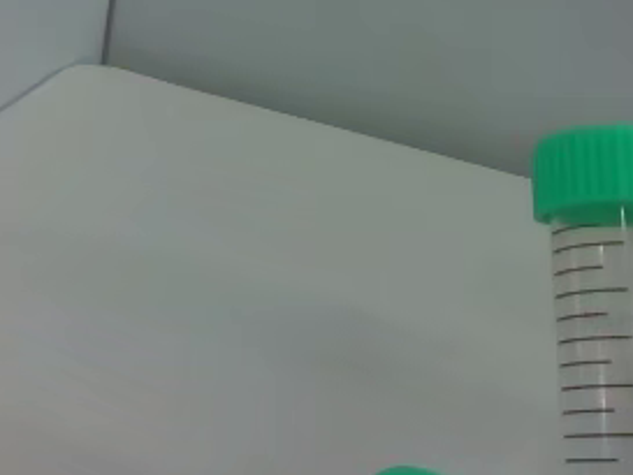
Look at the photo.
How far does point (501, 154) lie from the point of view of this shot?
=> roughly 31.7 inches
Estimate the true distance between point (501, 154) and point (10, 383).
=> roughly 14.9 inches
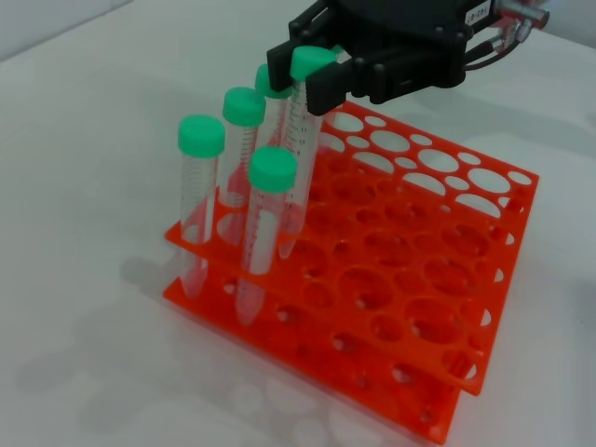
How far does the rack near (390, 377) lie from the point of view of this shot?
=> roughly 11.9 inches
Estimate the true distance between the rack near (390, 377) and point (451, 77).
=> roughly 6.1 inches
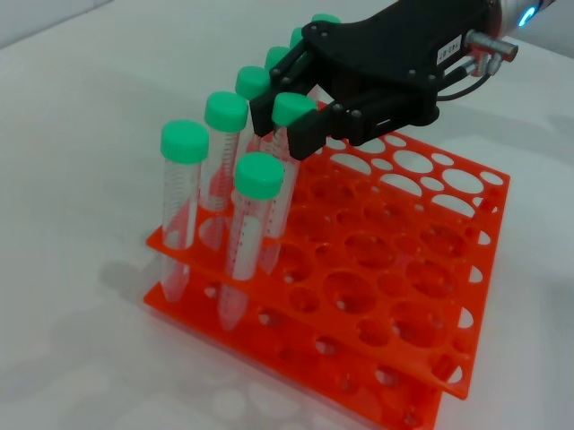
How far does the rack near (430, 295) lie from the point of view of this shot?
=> roughly 11.7 inches
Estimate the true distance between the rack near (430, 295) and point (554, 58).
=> roughly 24.4 inches
